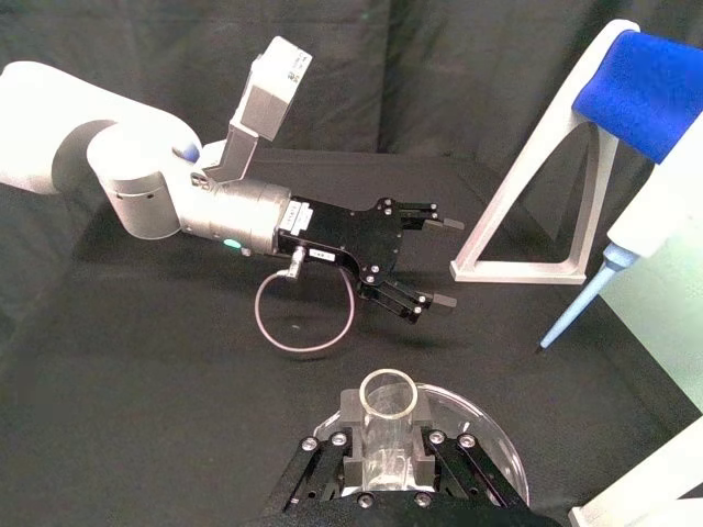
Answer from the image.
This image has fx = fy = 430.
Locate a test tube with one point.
(387, 396)

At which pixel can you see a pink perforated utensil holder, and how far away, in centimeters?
pink perforated utensil holder not found

